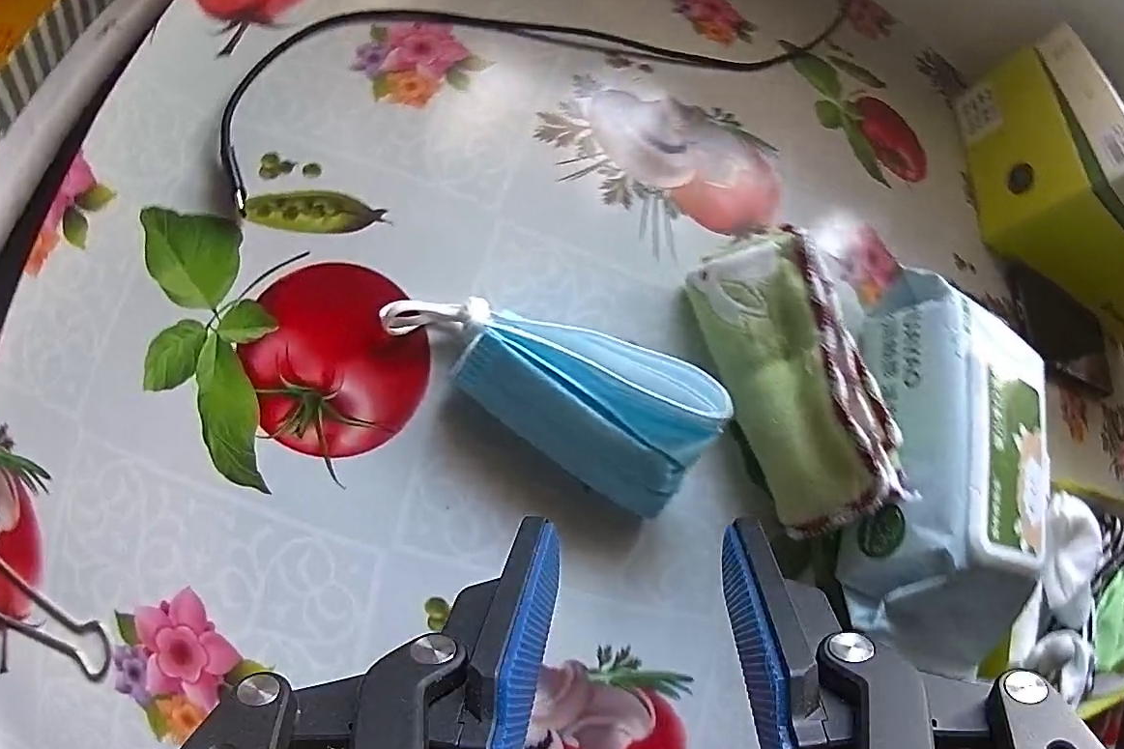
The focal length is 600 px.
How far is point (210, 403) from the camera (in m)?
0.160
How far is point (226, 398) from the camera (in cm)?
16.3
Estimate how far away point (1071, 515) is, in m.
0.269
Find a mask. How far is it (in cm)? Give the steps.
Pixel: (591, 404)
Endpoints: (471, 302), (694, 464)
Span in the image = √((694 − 471)² + (464 − 302)²) = 276 px
Real span ≈ 9.2 cm
Depth = focal length × real span / span in the image = 600 × 9.2 / 276 = 20.0 cm
